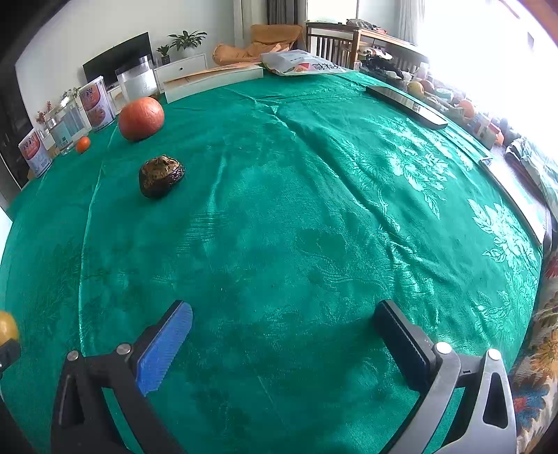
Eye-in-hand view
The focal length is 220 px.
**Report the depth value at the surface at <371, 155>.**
19.1 cm

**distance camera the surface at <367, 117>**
24.5 cm

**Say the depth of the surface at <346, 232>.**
13.9 cm

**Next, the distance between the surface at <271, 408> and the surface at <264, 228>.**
10.9 cm

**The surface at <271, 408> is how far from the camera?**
8.2 cm

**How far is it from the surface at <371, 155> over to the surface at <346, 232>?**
10.6 cm

